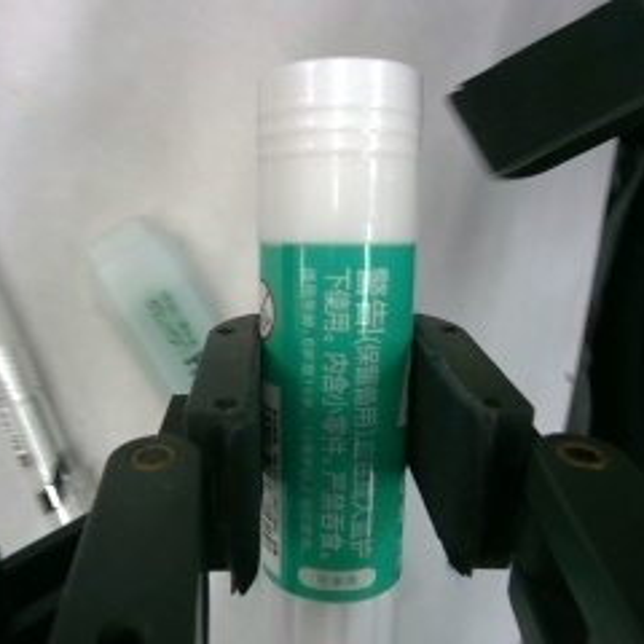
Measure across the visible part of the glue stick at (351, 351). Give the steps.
Actual size ≈ 2.0 cm
Edges: (264, 351), (409, 351)
Size in pixels = 409 − 264 = 145 px
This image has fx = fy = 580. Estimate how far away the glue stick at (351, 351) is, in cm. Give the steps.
Distance from the camera = focal length × actual size / size in pixels = 580 × 2.0 / 145 = 8.0 cm
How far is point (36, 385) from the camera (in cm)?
14.9
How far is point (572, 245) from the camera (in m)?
0.192
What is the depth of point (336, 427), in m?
0.080
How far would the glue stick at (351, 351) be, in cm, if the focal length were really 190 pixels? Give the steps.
Distance from the camera = focal length × actual size / size in pixels = 190 × 2.0 / 145 = 2.6 cm
